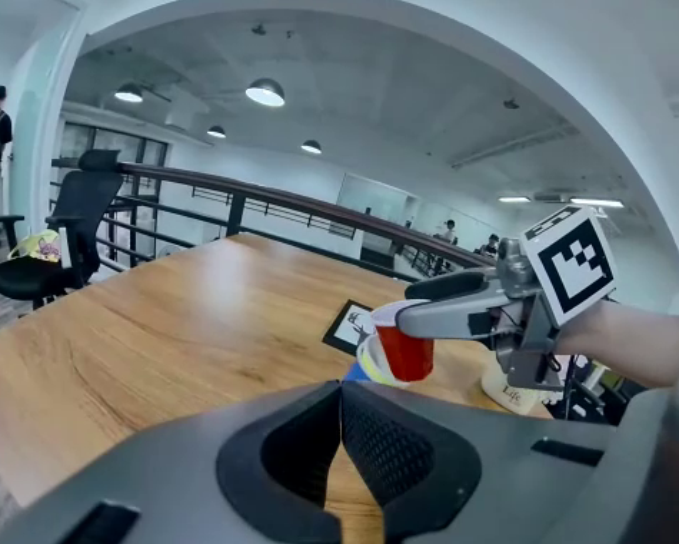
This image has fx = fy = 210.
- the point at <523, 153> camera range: 133.7 inches.
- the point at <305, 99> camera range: 170.9 inches.
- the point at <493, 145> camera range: 151.5 inches.
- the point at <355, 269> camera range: 35.9 inches.
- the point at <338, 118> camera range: 188.1 inches.
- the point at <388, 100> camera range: 148.4 inches.
